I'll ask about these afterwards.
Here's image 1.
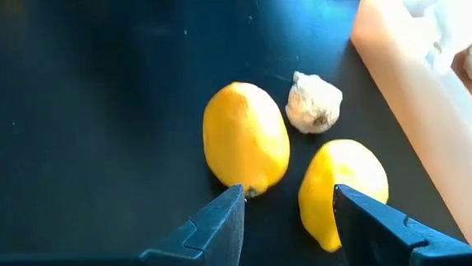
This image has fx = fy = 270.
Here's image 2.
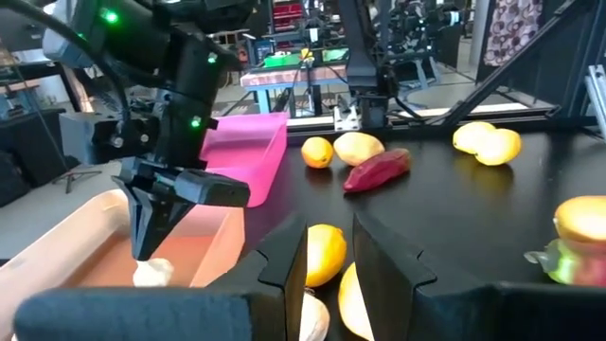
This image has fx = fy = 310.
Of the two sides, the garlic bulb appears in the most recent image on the left.
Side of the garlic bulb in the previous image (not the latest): right.
